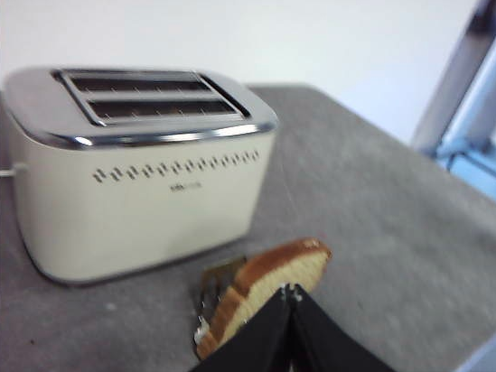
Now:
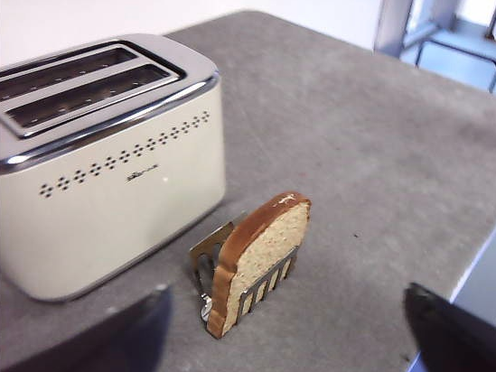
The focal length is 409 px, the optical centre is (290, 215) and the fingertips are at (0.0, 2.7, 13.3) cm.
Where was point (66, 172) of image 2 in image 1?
[122, 165]
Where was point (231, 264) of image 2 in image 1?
[245, 286]
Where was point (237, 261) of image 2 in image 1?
[250, 285]
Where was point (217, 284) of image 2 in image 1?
[223, 305]
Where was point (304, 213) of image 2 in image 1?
[322, 263]
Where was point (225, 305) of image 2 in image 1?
[223, 328]
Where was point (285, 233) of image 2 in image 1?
[299, 275]
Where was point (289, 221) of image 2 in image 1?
[307, 265]
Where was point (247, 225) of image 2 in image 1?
[269, 255]
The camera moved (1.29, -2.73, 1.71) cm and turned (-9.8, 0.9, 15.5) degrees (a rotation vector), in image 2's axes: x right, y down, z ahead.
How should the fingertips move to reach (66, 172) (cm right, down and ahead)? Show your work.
Match in image 1: (122, 165)
Lens distortion: small
With the camera's turn undone = (122, 165) rotated by (9.8, -0.9, -15.5) degrees = (93, 142)
Parallax in y = 142 − 172 = -30 px
Pixels from centre = 142 − 215 = -73 px
Depth = (focal length × move down − pixels from centre × move ahead) / parallax = (409 × (-2.73) − (-73) × 1.71) / (-30) = (-1116.57 − (-124.83)) / (-30) = -991.74 / (-30) = 33.1 cm
Right of the camera ≈ -17.9 cm
Down from the camera ≈ -3.5 cm
Offset = (right, down, depth) − fingertips = (-17.9, -3.5, 33.1) − (0.0, 2.7, 13.3) = (-17.9, -6.2, 19.8) cm
Would the fingertips close on that exact spot? no
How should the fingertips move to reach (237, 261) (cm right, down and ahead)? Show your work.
Match in image 1: (250, 285)
Lens distortion: small
With the camera's turn undone = (250, 285) rotated by (9.8, -0.9, -15.5) degrees = (255, 224)
Parallax in y = 224 − 261 = -37 px
Pixels from centre = 224 − 215 = 9 px
Depth = (focal length × move down − pixels from centre × move ahead) / parallax = (409 × (-2.73) − 9 × 1.71) / (-37) = (-1116.57 − 15.39) / (-37) = -1131.96 / (-37) = 30.6 cm
Right of the camera = (x − centre x) × depth / focal length = (237 − 290) × 30.6 / 409 = -4.0 cm
Down from the camera = (y − centre y) × depth / focal length = (261 − 215) × 30.6 / 409 = 3.4 cm
Offset = (right, down, depth) − fingertips = (-4.0, 3.4, 30.6) − (0.0, 2.7, 13.3) = (-4.0, 0.7, 17.3) cm
Would the fingertips close on that exact spot? no
